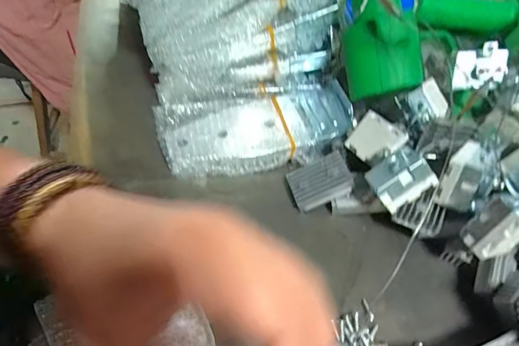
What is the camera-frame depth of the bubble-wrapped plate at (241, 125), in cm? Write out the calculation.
Edge pixels: (159, 146), (352, 120)
Actual span parallel to the image plane ≈ 16.7 cm
Span in pixels = √((352 - 159)² + (146 - 120)²) = 195 px
Focal length ≈ 370 px
Depth = focal length × actual span / span in pixels = 370 × 16.7 / 195 = 31.7 cm
